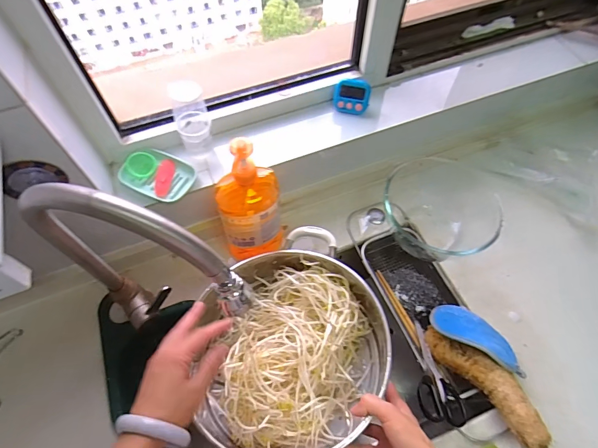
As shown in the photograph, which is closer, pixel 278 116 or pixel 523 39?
pixel 278 116

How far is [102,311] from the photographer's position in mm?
648

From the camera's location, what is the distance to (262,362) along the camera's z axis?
0.512 meters

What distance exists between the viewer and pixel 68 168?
0.484 metres

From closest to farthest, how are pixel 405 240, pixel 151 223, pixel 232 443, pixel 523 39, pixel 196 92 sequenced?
pixel 151 223 → pixel 232 443 → pixel 196 92 → pixel 405 240 → pixel 523 39

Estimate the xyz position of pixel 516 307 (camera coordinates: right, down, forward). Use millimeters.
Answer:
(375, 145, 646)

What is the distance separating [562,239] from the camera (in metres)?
0.706

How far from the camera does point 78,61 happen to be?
1.704 ft

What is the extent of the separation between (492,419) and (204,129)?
25.01 inches

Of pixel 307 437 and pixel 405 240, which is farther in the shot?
pixel 405 240

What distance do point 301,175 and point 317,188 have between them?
4.35 inches

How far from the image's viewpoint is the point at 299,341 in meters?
0.526

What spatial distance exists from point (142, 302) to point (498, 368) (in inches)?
22.02

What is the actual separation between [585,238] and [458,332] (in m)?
0.332

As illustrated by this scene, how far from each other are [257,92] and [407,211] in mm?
364

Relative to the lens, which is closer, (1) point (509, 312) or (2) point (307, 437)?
(2) point (307, 437)

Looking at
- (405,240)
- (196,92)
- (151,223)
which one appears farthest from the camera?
(405,240)

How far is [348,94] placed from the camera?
26.49 inches

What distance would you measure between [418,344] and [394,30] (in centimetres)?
53.4

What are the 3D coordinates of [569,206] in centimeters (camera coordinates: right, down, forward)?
(50.5, -3.3, 69.9)

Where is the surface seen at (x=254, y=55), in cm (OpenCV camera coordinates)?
(-9.2, -35.2, 78.1)

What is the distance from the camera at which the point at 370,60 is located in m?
0.661

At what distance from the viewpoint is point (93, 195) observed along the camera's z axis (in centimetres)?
31.6
